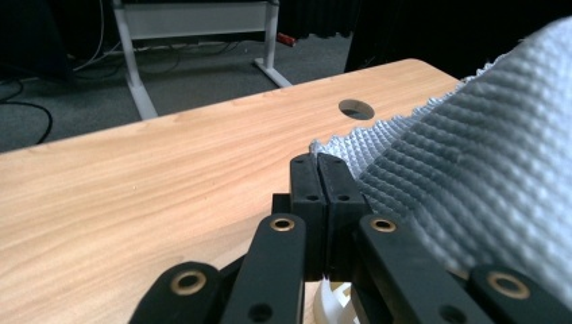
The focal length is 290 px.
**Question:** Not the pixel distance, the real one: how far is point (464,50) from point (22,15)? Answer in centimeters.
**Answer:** about 157.5 cm

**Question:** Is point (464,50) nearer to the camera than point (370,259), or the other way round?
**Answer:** point (370,259)

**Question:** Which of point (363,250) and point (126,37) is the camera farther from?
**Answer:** point (126,37)

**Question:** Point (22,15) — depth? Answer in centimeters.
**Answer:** about 102.1 cm

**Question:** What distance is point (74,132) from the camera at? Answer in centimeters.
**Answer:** about 114.7 cm

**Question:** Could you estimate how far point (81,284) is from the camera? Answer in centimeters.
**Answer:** about 18.9 cm

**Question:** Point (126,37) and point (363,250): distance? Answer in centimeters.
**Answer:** about 145.3 cm

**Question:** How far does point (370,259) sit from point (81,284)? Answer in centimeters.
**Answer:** about 20.6 cm

